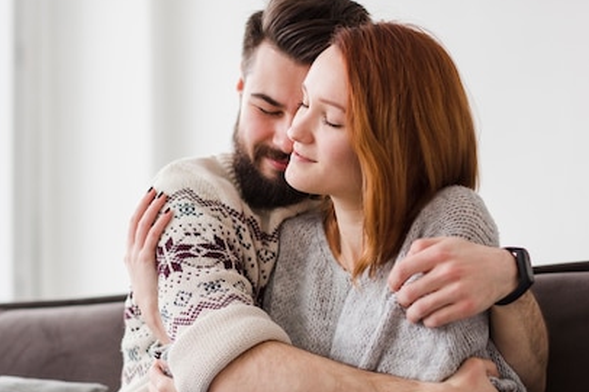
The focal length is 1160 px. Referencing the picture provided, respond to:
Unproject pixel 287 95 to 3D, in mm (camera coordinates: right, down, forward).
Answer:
(-10, -159, 1845)

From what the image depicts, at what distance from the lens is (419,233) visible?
1527 millimetres

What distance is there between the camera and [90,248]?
3690 millimetres

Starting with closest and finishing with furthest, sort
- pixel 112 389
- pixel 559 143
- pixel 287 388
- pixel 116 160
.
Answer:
1. pixel 287 388
2. pixel 112 389
3. pixel 559 143
4. pixel 116 160

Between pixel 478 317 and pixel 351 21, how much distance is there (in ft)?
1.99

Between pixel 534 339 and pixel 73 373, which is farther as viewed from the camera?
pixel 73 373

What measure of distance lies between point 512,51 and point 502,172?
0.98ft

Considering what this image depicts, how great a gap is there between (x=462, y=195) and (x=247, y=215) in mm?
357

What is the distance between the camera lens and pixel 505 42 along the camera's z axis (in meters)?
2.90

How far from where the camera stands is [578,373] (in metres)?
1.73

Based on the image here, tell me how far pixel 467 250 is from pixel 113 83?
240 centimetres

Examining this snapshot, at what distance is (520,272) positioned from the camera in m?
1.48

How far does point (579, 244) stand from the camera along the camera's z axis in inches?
108

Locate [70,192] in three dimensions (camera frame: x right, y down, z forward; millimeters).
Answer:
(-727, -12, 3762)

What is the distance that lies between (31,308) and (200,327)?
0.94 m

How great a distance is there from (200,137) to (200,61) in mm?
235

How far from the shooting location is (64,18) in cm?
382

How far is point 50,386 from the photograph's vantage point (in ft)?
6.90

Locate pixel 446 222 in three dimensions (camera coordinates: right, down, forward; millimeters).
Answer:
(195, 35, 1501)

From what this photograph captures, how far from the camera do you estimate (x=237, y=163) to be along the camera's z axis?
1.84 m

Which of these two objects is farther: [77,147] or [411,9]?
[77,147]

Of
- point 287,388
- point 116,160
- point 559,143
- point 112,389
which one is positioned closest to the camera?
point 287,388

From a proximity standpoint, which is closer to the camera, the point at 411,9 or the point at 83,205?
the point at 411,9
